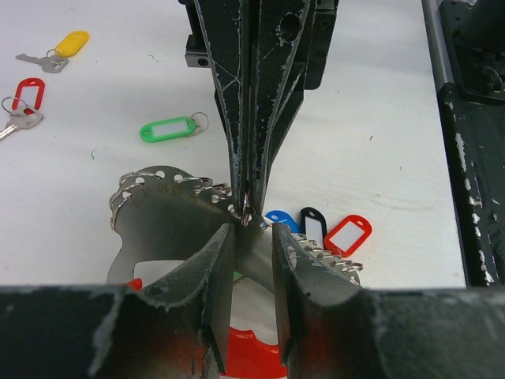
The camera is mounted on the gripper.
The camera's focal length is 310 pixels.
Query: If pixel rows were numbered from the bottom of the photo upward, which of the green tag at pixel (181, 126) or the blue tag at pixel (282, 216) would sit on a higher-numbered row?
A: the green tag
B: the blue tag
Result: A
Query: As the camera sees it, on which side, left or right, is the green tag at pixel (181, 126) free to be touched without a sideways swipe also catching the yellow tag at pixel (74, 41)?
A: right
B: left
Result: A
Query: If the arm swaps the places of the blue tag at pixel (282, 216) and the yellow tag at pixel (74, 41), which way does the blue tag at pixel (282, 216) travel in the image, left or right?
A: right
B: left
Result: B
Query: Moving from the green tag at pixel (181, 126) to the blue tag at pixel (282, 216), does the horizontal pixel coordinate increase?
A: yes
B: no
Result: A
